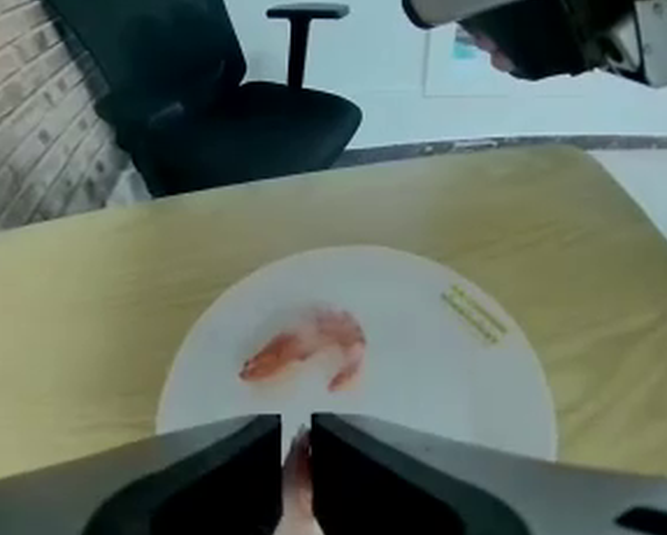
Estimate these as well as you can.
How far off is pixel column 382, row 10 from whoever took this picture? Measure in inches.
39.1 in, roughly.
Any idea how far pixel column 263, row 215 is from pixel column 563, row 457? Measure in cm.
roughly 19.7 cm
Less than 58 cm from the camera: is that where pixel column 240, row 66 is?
No.
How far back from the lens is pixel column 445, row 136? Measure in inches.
About 54.9 in from the camera.
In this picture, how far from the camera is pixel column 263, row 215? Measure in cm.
I'd say 21.1 cm.
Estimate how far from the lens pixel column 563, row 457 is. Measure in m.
Pixel column 563, row 457 sits about 0.124 m away.
